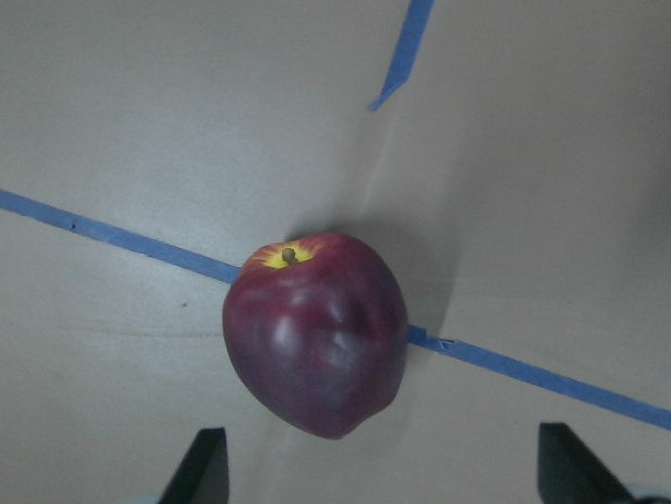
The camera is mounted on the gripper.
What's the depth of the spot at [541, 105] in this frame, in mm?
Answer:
About 229 millimeters from the camera.
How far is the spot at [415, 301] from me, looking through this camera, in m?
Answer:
0.256 meters or so.
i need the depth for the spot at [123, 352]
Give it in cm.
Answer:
Close to 28.1 centimeters.
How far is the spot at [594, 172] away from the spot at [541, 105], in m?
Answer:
Estimated: 0.039 meters.
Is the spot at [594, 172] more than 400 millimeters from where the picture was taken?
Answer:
no
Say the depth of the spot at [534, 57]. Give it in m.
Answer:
The camera is 0.225 meters from the spot at [534, 57].
